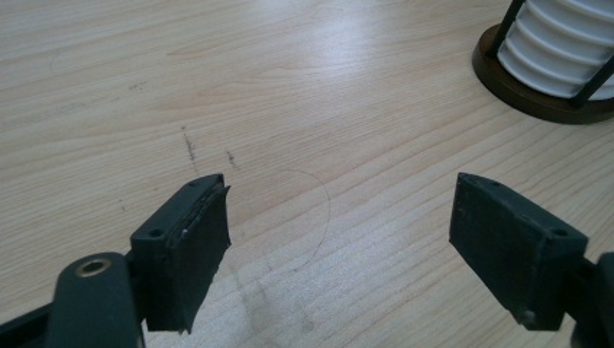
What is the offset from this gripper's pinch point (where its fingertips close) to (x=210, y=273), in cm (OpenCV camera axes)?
(-3.5, 1.9, -3.1)

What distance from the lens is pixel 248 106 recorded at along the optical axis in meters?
0.21

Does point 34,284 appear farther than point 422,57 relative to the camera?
No

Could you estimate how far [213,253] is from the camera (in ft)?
0.28

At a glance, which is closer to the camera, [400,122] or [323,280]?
[323,280]

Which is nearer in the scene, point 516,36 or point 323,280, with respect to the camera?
point 323,280

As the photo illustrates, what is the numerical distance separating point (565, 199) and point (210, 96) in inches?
8.90

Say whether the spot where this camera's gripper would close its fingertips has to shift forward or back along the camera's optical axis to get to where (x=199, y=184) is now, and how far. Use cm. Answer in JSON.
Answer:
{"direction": "back", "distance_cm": 2.6}

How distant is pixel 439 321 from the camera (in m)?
0.14

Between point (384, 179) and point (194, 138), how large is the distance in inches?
4.65

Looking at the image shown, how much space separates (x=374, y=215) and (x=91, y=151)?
0.562ft

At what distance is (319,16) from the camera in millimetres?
275

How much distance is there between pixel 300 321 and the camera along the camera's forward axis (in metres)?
0.14

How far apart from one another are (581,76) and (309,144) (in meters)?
0.17

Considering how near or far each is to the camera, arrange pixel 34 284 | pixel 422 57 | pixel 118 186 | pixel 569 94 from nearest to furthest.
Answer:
pixel 34 284
pixel 118 186
pixel 569 94
pixel 422 57

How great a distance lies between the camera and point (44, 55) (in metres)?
0.24

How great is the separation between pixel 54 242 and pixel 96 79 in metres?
0.13

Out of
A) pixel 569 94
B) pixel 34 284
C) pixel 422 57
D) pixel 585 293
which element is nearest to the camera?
pixel 585 293

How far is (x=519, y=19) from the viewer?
0.20 m

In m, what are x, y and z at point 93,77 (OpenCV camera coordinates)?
(-0.156, -0.070, 0.227)

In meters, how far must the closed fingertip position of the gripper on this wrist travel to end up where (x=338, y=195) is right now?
0.06

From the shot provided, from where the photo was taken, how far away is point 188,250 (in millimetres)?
71

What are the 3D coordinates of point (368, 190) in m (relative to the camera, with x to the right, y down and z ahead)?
(0.034, 0.009, 0.176)

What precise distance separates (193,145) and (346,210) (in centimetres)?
10.1

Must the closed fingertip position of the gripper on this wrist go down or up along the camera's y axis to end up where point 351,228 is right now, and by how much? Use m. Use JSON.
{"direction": "down", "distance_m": 0.021}

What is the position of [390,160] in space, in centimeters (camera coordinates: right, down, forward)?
(5.0, -0.8, 18.8)

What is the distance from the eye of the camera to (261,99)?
0.22m
